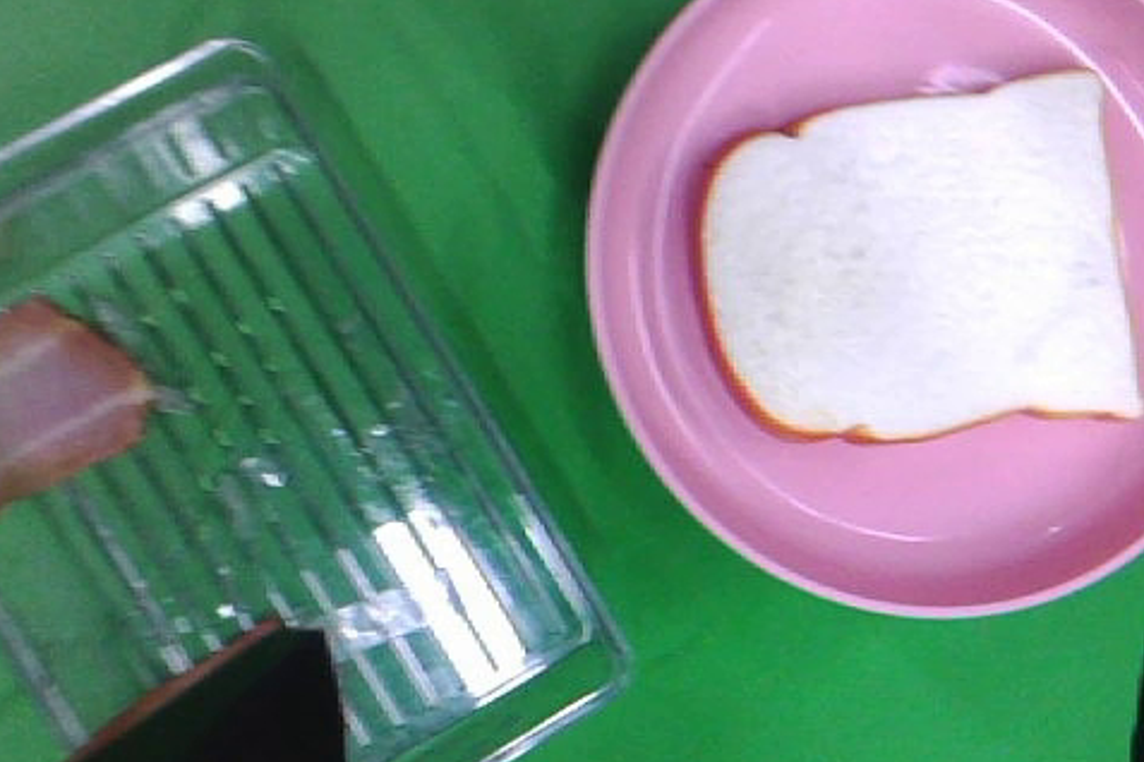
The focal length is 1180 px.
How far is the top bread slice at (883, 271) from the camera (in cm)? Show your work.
Real size ~ 12.7 cm
Endpoints: (706, 295), (1115, 242)
Size in pixels = sqrt((1115 - 706)**2 + (295 - 242)**2) = 412 px
Distance = focal length * real size / size in pixels = 1180 * 12.7 / 412 = 36.4 cm
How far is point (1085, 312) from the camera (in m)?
0.363
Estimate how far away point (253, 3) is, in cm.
34.8
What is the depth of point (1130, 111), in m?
0.374
